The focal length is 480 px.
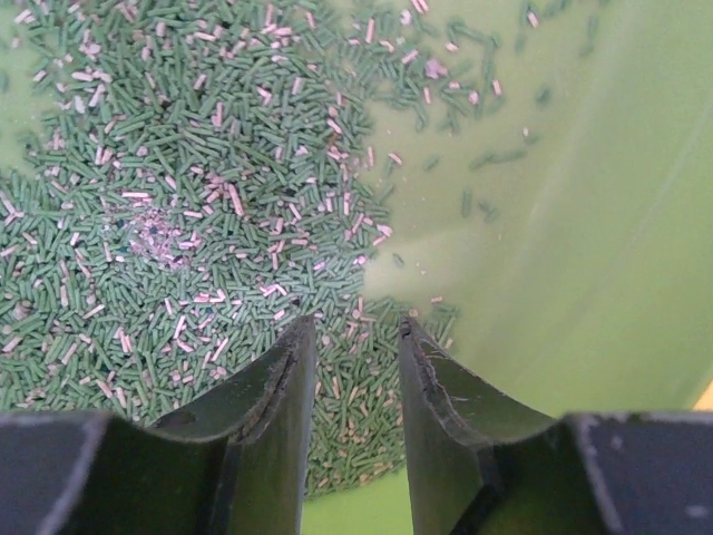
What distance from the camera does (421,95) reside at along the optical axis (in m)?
0.165

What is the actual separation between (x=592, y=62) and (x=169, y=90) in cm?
14.7

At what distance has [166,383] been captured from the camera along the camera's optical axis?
6.94 inches

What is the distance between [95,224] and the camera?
0.157m

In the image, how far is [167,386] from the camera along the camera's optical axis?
17.7 centimetres

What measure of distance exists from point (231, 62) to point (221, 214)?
48 millimetres

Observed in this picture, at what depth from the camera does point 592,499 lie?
3.1 centimetres

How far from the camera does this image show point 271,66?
0.487ft

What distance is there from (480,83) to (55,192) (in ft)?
0.478

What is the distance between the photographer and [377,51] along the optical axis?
0.156m

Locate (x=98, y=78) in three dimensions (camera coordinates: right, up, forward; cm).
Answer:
(-7.7, 5.6, 14.2)

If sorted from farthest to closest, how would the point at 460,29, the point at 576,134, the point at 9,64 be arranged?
the point at 576,134 → the point at 460,29 → the point at 9,64

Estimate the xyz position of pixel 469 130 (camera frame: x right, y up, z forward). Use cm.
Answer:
(4.2, 5.0, 17.5)

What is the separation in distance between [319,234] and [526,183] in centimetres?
8.6

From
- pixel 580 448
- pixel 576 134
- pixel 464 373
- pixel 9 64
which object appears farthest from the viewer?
pixel 576 134

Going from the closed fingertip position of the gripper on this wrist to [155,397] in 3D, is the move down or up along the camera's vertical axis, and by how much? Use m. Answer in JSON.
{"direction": "down", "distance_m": 0.030}

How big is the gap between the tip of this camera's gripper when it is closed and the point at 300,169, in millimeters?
58

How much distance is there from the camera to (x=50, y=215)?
153 millimetres

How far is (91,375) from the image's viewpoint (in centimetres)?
16.9

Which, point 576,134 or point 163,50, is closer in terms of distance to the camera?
point 163,50

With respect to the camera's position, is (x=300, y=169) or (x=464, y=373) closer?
(x=464, y=373)

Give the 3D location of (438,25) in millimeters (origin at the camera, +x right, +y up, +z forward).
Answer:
(27, 79, 155)

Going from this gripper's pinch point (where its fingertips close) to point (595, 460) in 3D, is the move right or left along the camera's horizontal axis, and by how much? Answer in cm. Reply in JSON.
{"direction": "right", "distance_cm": 1.6}

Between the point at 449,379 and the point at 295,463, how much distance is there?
37mm

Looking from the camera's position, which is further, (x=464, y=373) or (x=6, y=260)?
(x=6, y=260)

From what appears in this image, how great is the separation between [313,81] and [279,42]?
0.050 ft

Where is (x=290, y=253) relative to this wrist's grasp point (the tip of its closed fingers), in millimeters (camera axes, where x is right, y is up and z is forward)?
(-24, 24, 27)
